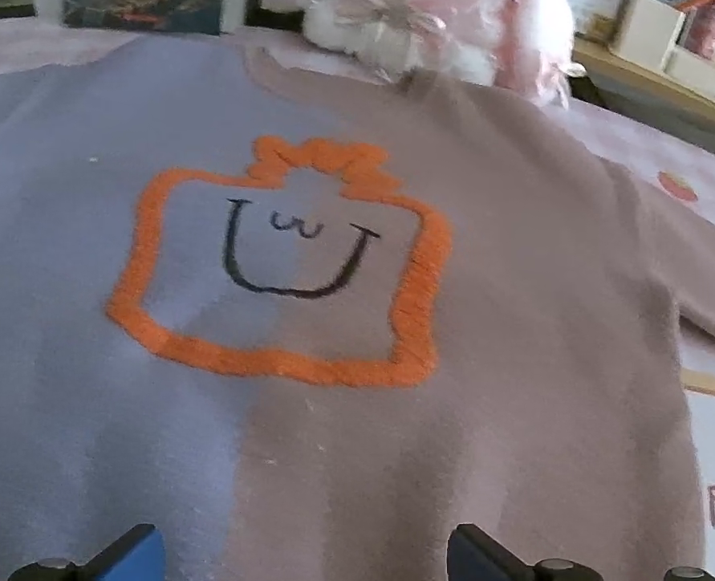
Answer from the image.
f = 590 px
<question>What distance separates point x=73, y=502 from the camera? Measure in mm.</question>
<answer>166 mm from the camera.</answer>
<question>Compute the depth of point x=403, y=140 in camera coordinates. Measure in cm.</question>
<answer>35 cm, roughly.</answer>
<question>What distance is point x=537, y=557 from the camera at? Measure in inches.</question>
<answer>7 in.</answer>
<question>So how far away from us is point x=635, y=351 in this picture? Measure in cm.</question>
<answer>27 cm, roughly.</answer>
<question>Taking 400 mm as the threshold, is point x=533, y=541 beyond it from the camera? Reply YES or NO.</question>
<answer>NO</answer>
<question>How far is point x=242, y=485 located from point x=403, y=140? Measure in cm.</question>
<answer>It comes to 24 cm.</answer>
